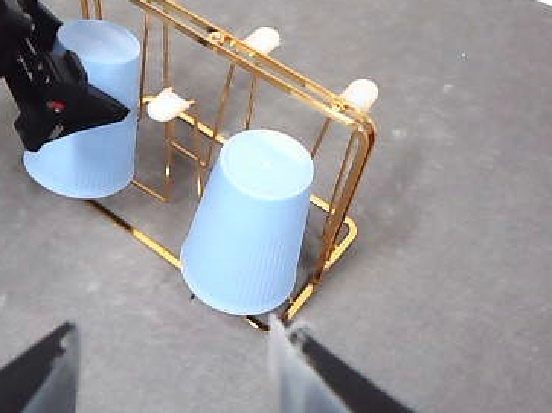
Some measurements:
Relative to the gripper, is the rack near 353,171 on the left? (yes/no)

No

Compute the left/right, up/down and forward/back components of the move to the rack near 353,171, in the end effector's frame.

Right by 10.0 centimetres, down by 5.9 centimetres, forward by 29.1 centimetres

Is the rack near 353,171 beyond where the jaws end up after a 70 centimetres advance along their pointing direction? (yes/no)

No

